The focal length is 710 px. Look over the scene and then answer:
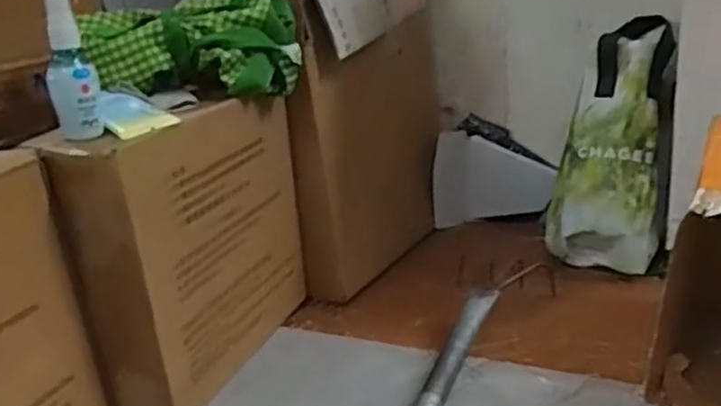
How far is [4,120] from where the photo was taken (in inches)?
31.13

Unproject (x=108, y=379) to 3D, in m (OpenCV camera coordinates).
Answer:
(-0.226, 0.158, 0.643)

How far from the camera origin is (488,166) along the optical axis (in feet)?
3.50

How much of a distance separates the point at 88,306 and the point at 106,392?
85 millimetres

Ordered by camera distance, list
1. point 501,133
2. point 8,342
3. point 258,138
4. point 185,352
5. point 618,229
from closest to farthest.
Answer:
point 8,342
point 185,352
point 258,138
point 618,229
point 501,133

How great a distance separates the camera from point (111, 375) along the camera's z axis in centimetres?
63.9

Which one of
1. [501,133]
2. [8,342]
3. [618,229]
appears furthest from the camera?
[501,133]

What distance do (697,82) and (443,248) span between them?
15.45 inches

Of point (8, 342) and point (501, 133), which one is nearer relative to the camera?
point (8, 342)

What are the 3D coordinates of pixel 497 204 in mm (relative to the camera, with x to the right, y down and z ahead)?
(211, 3, 1087)

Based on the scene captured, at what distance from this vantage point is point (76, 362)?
0.63 metres

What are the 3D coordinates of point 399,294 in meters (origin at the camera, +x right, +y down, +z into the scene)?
(0.050, 0.117, 0.903)

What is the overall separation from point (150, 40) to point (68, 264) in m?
0.24

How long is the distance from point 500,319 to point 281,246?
0.881 ft

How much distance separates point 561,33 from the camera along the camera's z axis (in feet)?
3.27

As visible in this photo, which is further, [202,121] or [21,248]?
[202,121]

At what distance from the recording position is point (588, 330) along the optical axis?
79.2 cm

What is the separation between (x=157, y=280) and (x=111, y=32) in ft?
0.91

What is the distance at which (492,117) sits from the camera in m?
1.08

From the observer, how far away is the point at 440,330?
821 millimetres

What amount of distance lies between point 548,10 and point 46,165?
2.292 ft

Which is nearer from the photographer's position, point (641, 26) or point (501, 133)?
point (641, 26)

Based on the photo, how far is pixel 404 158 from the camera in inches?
38.81
